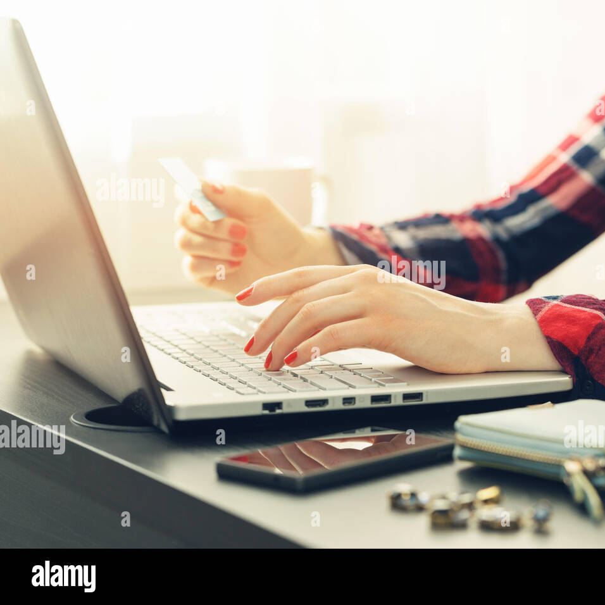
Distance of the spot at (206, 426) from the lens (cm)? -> 77.0
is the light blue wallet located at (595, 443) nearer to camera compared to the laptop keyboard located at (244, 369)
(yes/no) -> yes
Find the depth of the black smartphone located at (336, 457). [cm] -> 70.8
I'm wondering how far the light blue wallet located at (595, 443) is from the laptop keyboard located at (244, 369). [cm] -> 26.3
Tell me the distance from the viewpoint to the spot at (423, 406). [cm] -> 81.5
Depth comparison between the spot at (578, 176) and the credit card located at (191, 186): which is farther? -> spot at (578, 176)
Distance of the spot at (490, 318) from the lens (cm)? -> 88.1
